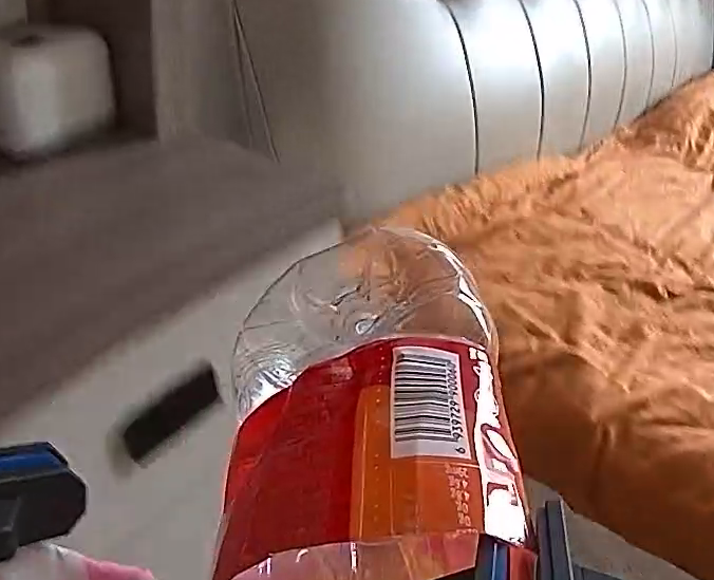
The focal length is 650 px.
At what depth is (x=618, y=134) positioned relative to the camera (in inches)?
49.95

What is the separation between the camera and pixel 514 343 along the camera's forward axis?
2.354 ft

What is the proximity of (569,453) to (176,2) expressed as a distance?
57.2cm

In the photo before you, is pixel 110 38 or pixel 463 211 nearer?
pixel 110 38

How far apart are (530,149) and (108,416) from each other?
833 millimetres

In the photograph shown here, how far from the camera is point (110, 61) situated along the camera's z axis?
1.710 ft

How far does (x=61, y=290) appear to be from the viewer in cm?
33.9

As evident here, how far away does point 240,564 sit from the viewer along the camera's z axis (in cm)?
11.0

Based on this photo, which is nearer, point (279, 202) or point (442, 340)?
point (442, 340)

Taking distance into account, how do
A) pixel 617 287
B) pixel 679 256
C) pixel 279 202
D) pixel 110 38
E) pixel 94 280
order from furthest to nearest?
pixel 679 256, pixel 617 287, pixel 110 38, pixel 279 202, pixel 94 280

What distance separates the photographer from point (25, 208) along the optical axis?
0.429 m

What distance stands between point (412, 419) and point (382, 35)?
692mm

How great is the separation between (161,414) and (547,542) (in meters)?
0.329

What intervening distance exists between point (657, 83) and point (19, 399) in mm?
1487

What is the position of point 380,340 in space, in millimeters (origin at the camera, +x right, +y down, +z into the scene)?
(5, 11, 140)

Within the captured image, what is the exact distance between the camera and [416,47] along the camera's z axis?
2.532 feet

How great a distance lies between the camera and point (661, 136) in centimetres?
129.0

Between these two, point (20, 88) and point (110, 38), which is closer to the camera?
point (20, 88)

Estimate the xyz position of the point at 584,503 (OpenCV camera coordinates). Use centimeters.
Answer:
(23.6, 22.6, 63.0)

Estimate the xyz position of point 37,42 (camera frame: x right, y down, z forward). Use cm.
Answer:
(-28.8, -21.5, 48.8)

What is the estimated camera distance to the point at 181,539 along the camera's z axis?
1.444ft

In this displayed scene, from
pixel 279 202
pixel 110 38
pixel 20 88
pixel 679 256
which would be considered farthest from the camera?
pixel 679 256

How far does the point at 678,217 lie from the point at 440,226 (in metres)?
0.466
